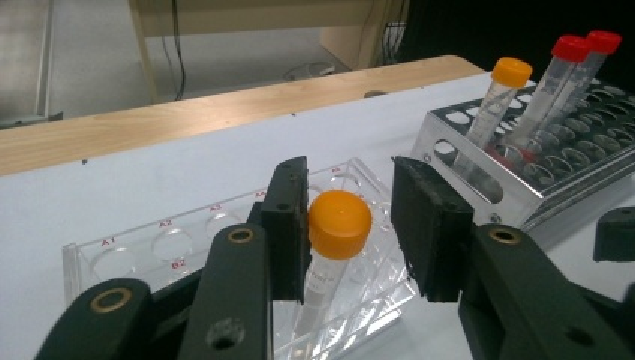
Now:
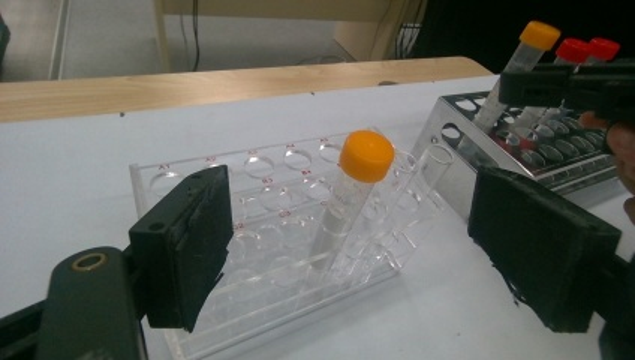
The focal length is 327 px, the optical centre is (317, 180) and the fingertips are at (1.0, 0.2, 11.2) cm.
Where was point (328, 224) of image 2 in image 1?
[307, 299]
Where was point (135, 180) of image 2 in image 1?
[69, 267]
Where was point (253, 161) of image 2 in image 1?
[217, 219]
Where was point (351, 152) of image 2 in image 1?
[319, 226]
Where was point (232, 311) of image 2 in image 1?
out of view
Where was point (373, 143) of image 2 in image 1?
[345, 209]
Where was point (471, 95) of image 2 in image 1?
[462, 105]
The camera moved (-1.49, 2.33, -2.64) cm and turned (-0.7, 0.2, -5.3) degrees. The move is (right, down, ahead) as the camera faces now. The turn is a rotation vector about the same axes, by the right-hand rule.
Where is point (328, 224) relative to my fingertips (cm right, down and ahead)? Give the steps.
In image 1: (307, 299)
Lens distortion: small
Without the rotation = (307, 299) rotated by (0.7, -0.2, 5.3) degrees = (295, 293)
Shift in y = 293 - 224 = 69 px
Pixels from centre = 293 - 180 = 113 px
Depth = (focal length · move down - pixels from centre · move ahead) / shift = (327 · 2.33 - 113 · (-2.64)) / 69 = (761.91 - (-298.32)) / 69 = 1060.23 / 69 = 15.4 cm
Right of the camera = (x - centre x) · depth / focal length = (328 - 317) · 15.4 / 327 = 0.5 cm
Down from the camera = (y - centre y) · depth / focal length = (224 - 180) · 15.4 / 327 = 2.1 cm
From the fingertips = (right, down, depth) - fingertips = (0.5, 2.1, 15.4) - (1.0, 0.2, 11.2) = (-0.5, 1.9, 4.2) cm
Would closing now pinch that exact spot? no
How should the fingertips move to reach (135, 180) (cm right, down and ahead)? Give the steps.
In image 1: (69, 267)
Lens distortion: small
Without the rotation = (69, 267) rotated by (0.7, -0.2, 5.3) degrees = (61, 240)
Shift in x = 61 - 135 = -74 px
Pixels from centre = 61 - 317 = -256 px
Depth = (focal length · move right - pixels from centre · move ahead) / shift = (327 · (-1.49) - (-256) · (-2.64)) / (-74) = (-487.23 - 675.84) / (-74) = -1163.07 / (-74) = 15.7 cm
Right of the camera = (x - centre x) · depth / focal length = (135 - 317) · 15.7 / 327 = -8.7 cm
Down from the camera = (y - centre y) · depth / focal length = (180 - 180) · 15.7 / 327 = 0.0 cm
From the fingertips = (right, down, depth) - fingertips = (-8.7, 0.0, 15.7) - (1.0, 0.2, 11.2) = (-9.7, -0.2, 4.5) cm
Would closing now pinch that exact spot? no
